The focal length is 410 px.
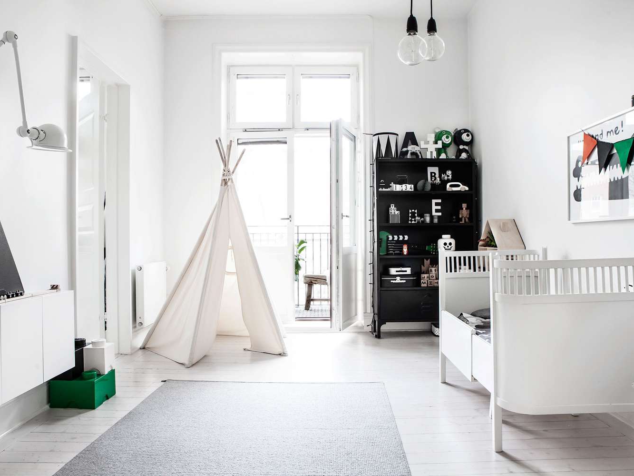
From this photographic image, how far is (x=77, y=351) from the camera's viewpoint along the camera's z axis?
2352 mm

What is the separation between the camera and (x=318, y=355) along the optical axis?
326 centimetres

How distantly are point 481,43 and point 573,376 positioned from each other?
3190 millimetres

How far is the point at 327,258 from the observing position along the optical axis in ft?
19.8

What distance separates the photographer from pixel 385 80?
4.05m

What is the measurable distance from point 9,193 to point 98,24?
1.50 metres

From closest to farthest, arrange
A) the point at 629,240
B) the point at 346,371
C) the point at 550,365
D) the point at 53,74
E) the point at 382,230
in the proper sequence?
1. the point at 550,365
2. the point at 629,240
3. the point at 53,74
4. the point at 346,371
5. the point at 382,230

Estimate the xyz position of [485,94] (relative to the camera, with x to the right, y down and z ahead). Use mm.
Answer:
(1525, -1293, 3637)

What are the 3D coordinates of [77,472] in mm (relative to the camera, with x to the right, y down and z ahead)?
(-946, 925, 1622)

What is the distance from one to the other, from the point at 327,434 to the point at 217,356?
61.5 inches

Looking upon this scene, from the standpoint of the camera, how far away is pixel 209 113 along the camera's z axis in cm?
408

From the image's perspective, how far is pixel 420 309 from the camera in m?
3.74

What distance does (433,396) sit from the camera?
2359 mm

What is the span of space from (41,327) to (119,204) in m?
1.49

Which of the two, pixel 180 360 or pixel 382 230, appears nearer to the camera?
pixel 180 360

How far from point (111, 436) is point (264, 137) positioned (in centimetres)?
315

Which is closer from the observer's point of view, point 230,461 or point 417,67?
point 230,461

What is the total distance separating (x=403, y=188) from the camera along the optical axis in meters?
3.82

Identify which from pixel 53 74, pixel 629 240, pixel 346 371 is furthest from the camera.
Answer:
pixel 346 371

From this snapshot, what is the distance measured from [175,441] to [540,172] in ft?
8.90

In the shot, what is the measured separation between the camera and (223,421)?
2.07 metres

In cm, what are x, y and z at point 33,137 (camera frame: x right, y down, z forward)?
(-129, -46, 187)

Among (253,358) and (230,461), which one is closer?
(230,461)
